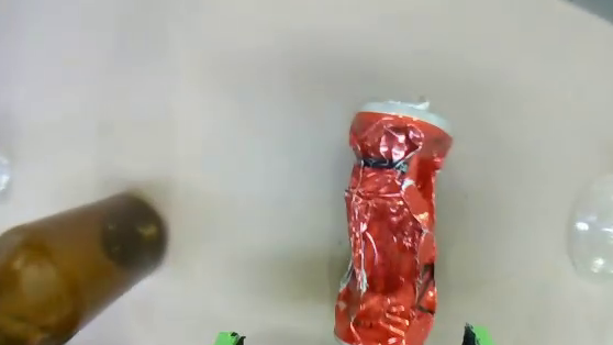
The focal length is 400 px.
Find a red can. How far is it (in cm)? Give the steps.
Location: (391, 243)
Opposite edges: (348, 224), (434, 231)
Apparent size = √((434 − 348)² + (231 − 224)²) = 86 px
Actual size ≈ 4.3 cm
Distance from the camera = focal length × actual size ÷ apparent size = 400 × 4.3 ÷ 86 = 20.0 cm
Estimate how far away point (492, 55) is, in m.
0.213
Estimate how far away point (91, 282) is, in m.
0.149
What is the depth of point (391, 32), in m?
0.209
